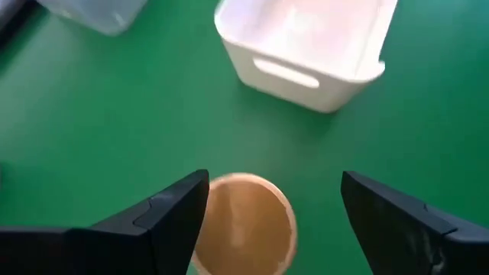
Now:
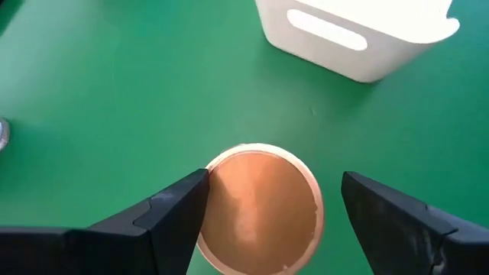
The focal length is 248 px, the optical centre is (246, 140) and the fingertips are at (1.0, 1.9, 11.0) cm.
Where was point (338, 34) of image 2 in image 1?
[296, 76]
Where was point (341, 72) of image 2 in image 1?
[306, 105]
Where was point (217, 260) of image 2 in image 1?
[207, 273]
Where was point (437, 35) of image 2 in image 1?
[368, 76]
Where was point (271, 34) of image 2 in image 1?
[243, 76]
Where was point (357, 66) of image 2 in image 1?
[317, 100]
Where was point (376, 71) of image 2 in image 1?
[332, 103]
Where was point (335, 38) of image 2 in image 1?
[294, 79]
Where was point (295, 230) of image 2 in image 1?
[273, 247]
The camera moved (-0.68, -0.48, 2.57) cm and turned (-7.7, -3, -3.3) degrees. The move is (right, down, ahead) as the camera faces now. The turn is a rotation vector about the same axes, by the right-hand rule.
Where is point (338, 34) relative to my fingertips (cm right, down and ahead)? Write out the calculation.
In image 1: (296, 76)
Lens distortion: small
With the camera's turn undone = (296, 76) rotated by (7.7, 3, 3.3) degrees = (317, 41)
Shift in x = 317 - 338 = -21 px
Pixels from centre = 317 - 246 = 71 px
Depth = (focal length * move right - pixels from centre * move ahead) / shift = (248 * (-0.68) - 71 * 2.57) / (-21) = (-168.64 - 182.47) / (-21) = -351.11 / (-21) = 16.7 cm
Right of the camera = (x - centre x) * depth / focal length = (338 - 246) * 16.7 / 248 = 6.2 cm
Down from the camera = (y - centre y) * depth / focal length = (34 - 140) * 16.7 / 248 = -7.1 cm
Offset = (right, down, depth) - fingertips = (6.2, -7.1, 16.7) - (1.0, 1.9, 11.0) = (5.2, -9.0, 5.7) cm
Between the fingers? no
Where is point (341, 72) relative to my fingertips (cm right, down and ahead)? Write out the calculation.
In image 1: (306, 105)
Lens distortion: small, but the shift is too small to rely on once the turn is undone
Depth by eye: about 20.8 cm
Right of the camera = (x - centre x) * depth / focal length = (341 - 246) * 20.8 / 248 = 8.0 cm
Down from the camera = (y - centre y) * depth / focal length = (72 - 140) * 20.8 / 248 = -5.7 cm
Offset = (right, down, depth) - fingertips = (8.0, -5.7, 20.8) - (1.0, 1.9, 11.0) = (7.0, -7.6, 9.8) cm
Between the fingers? no
